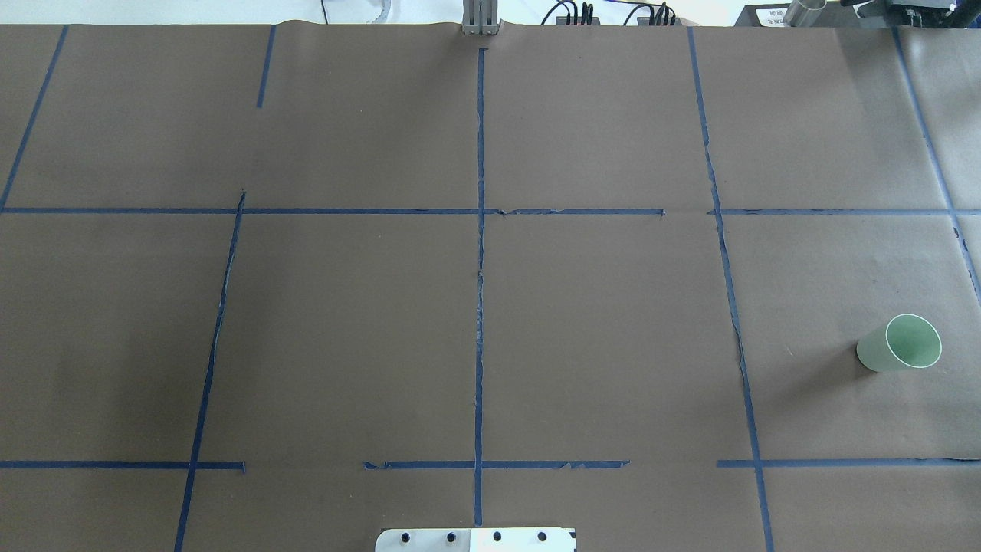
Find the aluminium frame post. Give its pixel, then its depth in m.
(479, 17), 0.990 m
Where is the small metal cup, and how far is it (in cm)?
(800, 14), 107.4 cm
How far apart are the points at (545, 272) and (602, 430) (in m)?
0.258
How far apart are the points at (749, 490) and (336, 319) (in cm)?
65.4
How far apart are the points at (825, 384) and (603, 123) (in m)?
0.558
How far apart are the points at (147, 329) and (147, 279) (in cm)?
8.6
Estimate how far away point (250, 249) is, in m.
0.868
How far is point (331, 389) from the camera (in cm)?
79.2
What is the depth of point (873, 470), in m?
0.759
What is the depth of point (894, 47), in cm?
102.8
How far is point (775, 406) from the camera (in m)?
0.790
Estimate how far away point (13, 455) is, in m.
0.755
